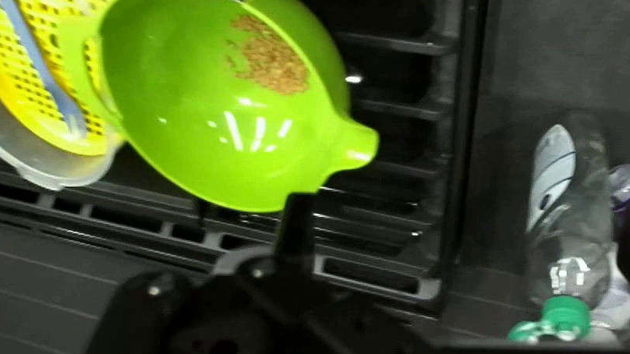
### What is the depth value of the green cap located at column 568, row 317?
13.8 inches.

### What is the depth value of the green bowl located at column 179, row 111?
18.6 inches.

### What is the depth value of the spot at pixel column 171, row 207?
25.0 inches.

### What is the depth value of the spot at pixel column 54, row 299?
27.3 inches.

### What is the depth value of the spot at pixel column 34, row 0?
19.5 inches.

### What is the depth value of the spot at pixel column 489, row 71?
20.7 inches.

